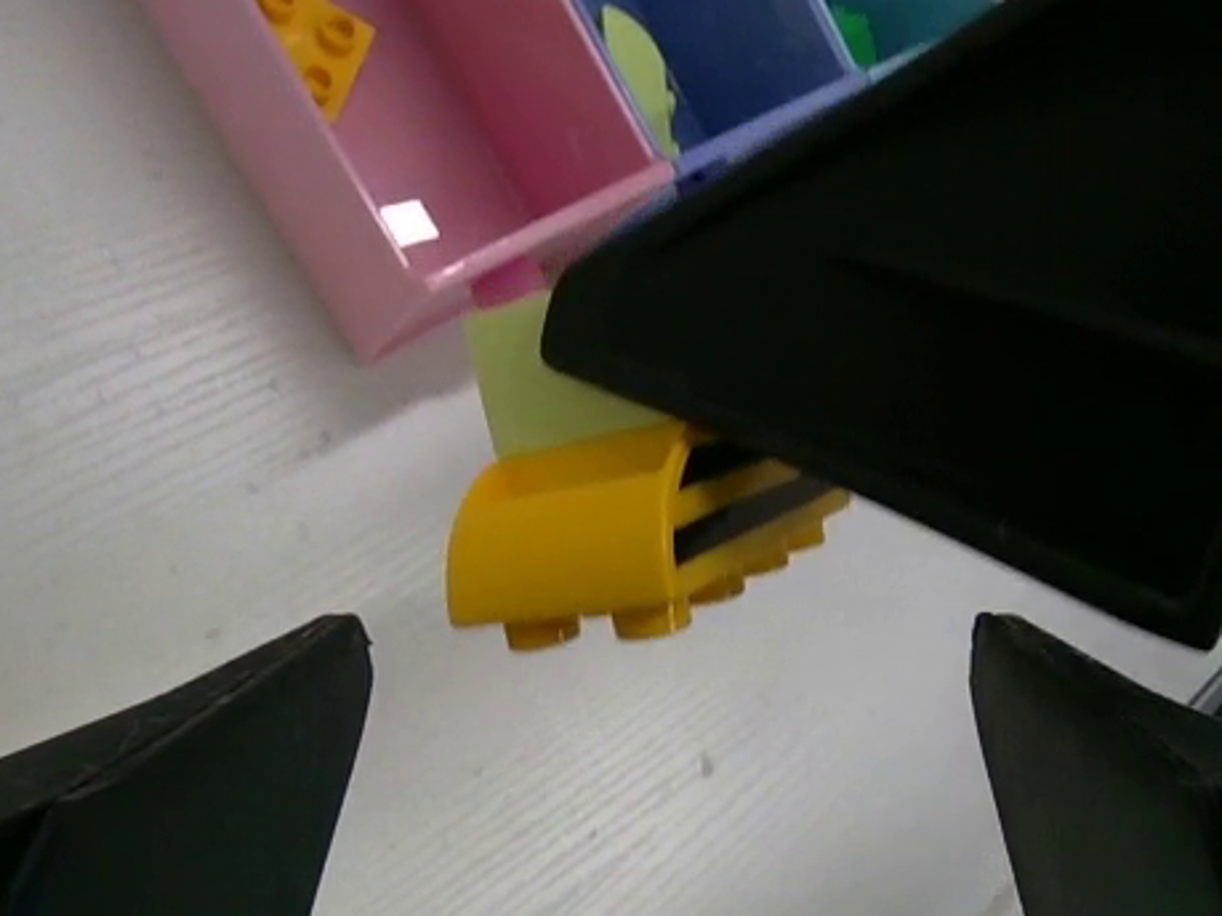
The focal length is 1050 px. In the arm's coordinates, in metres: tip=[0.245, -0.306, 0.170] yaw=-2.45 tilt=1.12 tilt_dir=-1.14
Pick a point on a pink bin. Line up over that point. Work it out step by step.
Pink bin: at (485, 126)
Spot straight below the gripper: (404, 670)
Gap right in the picture ≈ 0.013 m
Gap up in the picture ≈ 0.161 m
Picture right, in the arm's axes = (cos(yaw), sin(yaw)) = (cos(-2.45), sin(-2.45)) = (-0.770, -0.638)
Picture up, in the arm's axes = (-sin(yaw), cos(yaw)) = (0.638, -0.770)
Move = gap right × picture right + gap up × picture up = 0.013 × (-0.770, -0.638) + 0.161 × (0.638, -0.770) = (0.093, -0.132) m
New position = tip + move = (0.245, -0.306) + (0.093, -0.132) = (0.338, -0.438) m
Distance to move = √(0.093² + (-0.132)²) = 0.161 m
Lined up already (within 0.02 m)? 0.161 ≥ 0.02, so no
